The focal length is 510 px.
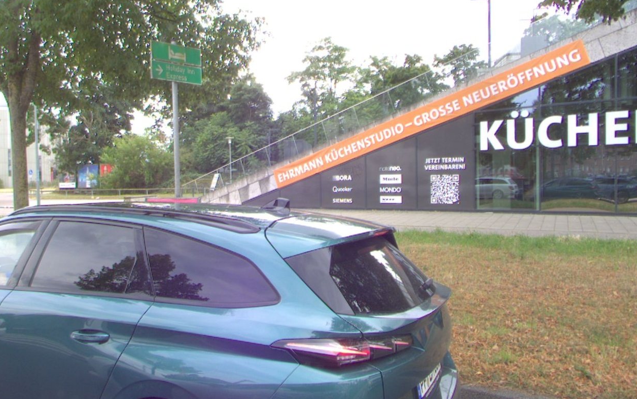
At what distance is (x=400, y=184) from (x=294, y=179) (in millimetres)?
4609

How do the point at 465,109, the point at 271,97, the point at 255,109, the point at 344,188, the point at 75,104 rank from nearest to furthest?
1. the point at 75,104
2. the point at 465,109
3. the point at 344,188
4. the point at 271,97
5. the point at 255,109

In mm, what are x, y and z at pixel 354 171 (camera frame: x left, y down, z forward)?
(-1359, -1047, 20305)

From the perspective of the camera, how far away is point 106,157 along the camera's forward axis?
168 ft

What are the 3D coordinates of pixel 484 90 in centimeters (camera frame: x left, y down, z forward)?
(-554, -355, 1786)

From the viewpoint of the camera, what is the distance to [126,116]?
58.3 m

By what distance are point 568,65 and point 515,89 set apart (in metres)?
1.58

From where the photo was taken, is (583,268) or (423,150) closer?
(583,268)

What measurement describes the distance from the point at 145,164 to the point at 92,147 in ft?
34.7

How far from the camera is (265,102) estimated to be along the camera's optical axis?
182 feet

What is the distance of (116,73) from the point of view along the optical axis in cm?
851

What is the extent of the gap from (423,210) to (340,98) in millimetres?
34178

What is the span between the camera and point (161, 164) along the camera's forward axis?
50.2 meters

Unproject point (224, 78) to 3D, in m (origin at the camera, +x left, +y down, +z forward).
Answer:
(1.73, -2.12, 9.02)

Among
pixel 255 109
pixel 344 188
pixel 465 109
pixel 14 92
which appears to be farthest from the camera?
pixel 255 109

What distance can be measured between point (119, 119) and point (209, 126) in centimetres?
1133

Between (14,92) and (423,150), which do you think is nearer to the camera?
(14,92)

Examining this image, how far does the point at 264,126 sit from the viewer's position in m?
53.5

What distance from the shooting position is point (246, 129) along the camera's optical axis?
52147 millimetres

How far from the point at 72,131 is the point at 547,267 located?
59.8 m

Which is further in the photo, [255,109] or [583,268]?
[255,109]

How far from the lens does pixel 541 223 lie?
586 inches

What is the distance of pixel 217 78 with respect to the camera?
910 centimetres
